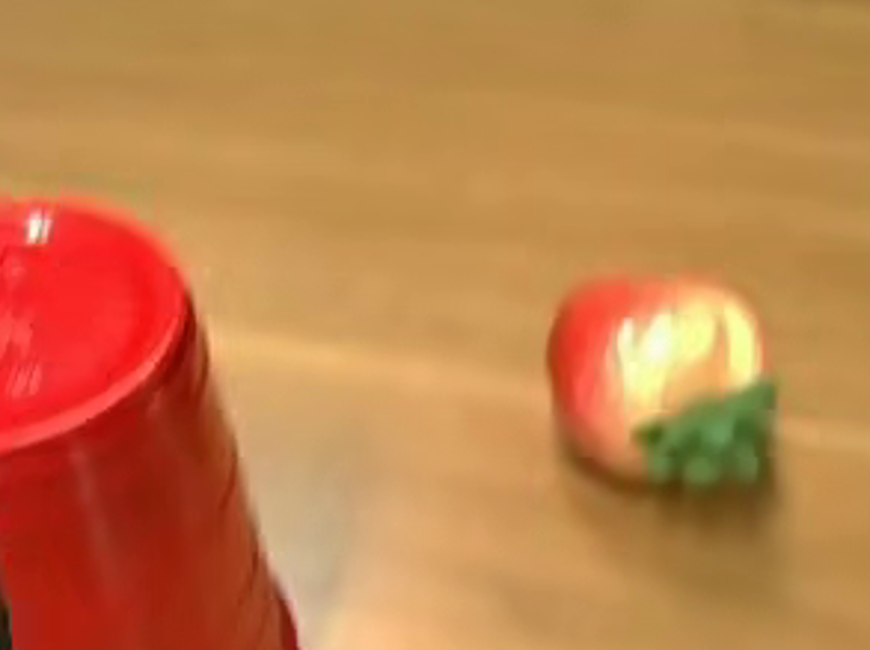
With the gripper fingers opening to 20 mm, is the strawberry located at (657, 360) too wide to fit between them?
Yes.
Move the strawberry located at (657, 360), not the camera: which way, horizontally, gets it centred in the image?
Left.
